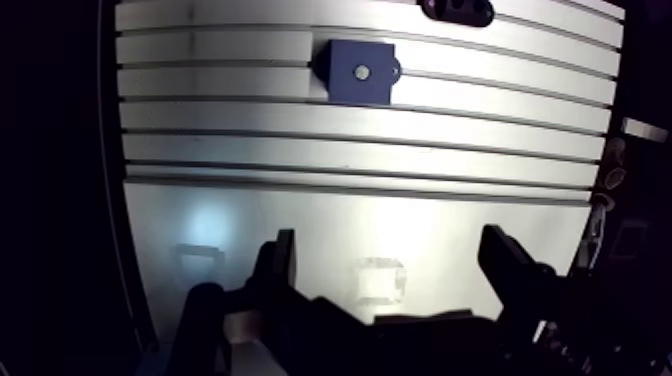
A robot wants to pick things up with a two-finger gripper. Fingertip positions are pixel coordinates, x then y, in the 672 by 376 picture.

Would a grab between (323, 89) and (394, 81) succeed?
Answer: Yes

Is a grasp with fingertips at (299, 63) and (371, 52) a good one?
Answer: No

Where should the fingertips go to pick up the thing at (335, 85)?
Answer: [[356, 35], [361, 105]]

